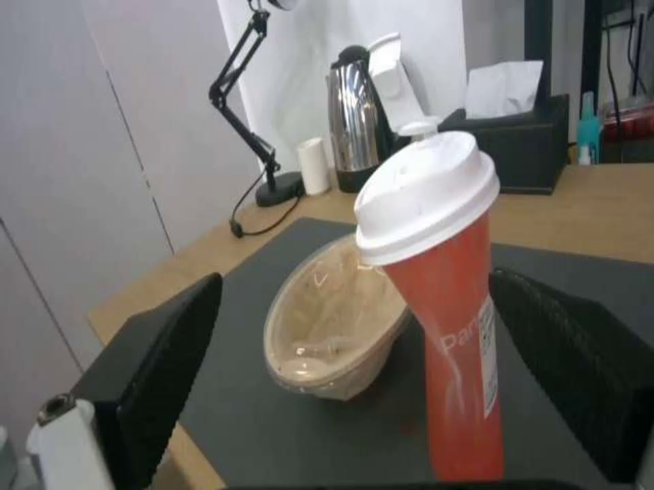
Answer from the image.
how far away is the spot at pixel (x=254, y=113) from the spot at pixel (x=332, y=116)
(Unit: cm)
around 58.3 centimeters

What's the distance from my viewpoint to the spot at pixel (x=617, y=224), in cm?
around 44.5 centimeters

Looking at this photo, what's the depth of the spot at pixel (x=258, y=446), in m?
around 0.330 meters

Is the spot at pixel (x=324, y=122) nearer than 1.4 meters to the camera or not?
yes

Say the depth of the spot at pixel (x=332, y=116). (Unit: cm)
around 76.8 centimeters

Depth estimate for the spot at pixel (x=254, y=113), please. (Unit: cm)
around 125.1 centimeters

